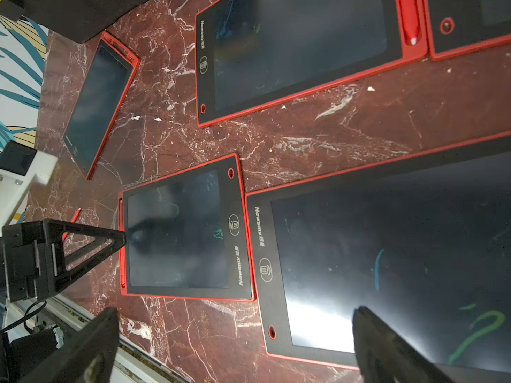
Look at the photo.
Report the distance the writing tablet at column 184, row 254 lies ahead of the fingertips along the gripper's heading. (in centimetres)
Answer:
15.7
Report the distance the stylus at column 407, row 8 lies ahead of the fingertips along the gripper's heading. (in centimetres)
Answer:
15.8
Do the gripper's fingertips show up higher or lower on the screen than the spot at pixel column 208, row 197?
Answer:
lower
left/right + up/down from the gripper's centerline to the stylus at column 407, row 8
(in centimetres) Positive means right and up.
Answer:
[+13.3, +12.1]
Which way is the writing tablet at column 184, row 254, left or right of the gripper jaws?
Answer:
left
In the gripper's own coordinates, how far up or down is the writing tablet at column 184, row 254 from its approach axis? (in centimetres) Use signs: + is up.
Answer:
-10.9
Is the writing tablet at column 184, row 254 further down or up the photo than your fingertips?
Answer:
up
